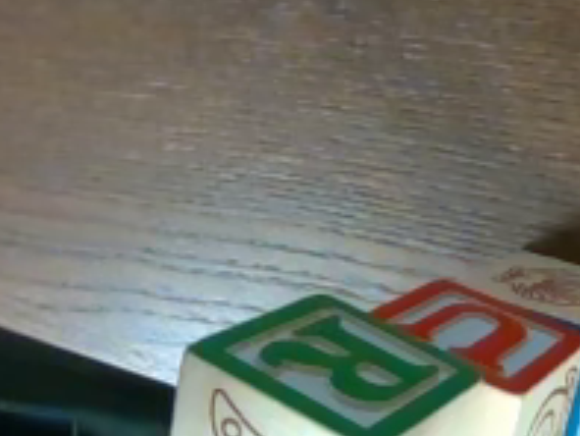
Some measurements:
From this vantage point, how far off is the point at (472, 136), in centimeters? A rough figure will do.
Roughly 19cm from the viewpoint.
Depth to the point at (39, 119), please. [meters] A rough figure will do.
0.27m from the camera.
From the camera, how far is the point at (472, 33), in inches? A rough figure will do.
About 7in from the camera.
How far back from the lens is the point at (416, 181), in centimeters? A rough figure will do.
Around 20cm.
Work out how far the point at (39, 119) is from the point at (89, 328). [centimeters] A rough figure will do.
My estimate is 6cm.
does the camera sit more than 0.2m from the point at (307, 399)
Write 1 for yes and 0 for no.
0
